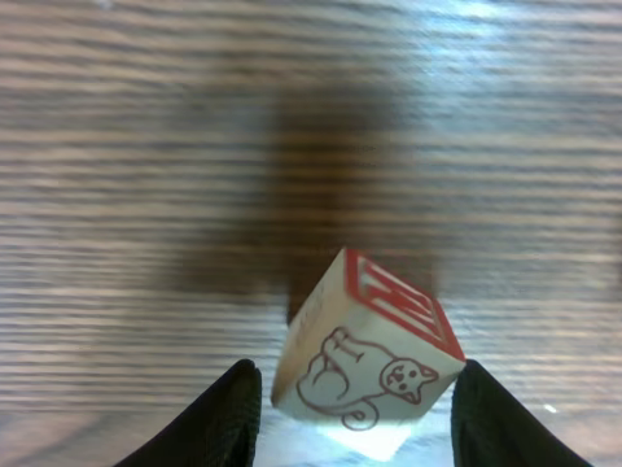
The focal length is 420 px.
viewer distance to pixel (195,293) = 11.6 centimetres
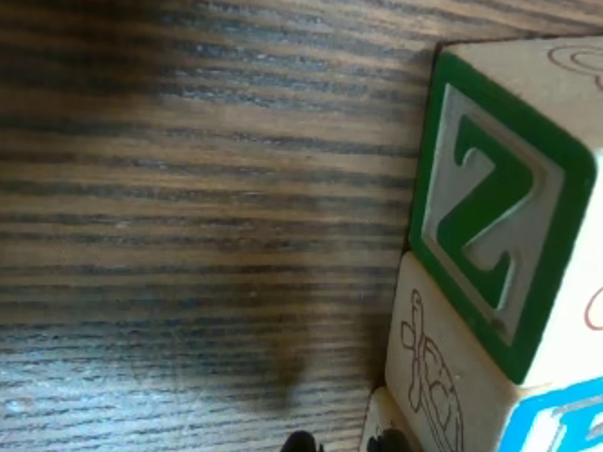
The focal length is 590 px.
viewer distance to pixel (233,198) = 7.5 centimetres
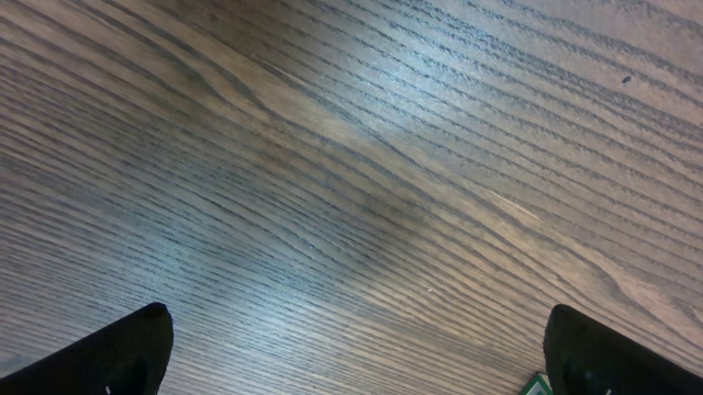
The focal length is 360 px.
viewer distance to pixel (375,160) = 14.4 centimetres
